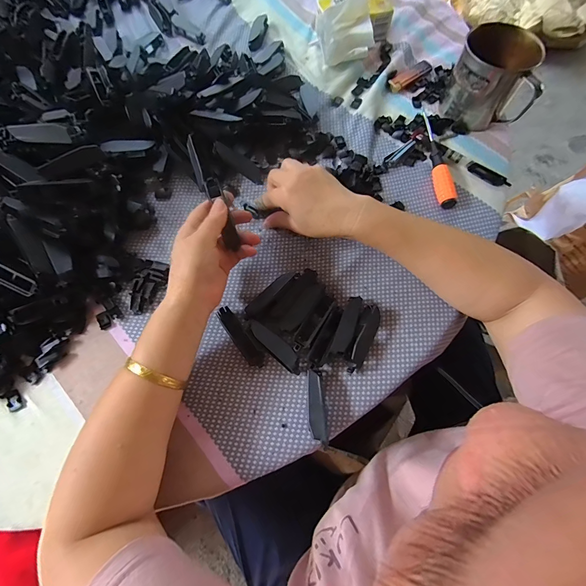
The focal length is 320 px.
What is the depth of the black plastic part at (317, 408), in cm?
31.9
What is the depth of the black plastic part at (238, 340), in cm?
34.5
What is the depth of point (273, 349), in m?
0.334
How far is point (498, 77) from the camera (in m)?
0.381
